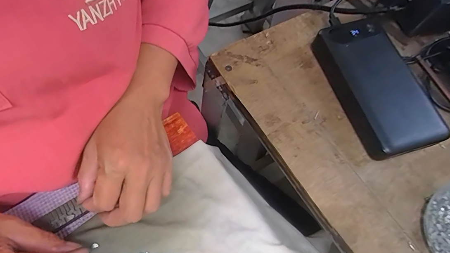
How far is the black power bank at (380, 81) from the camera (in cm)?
27.2
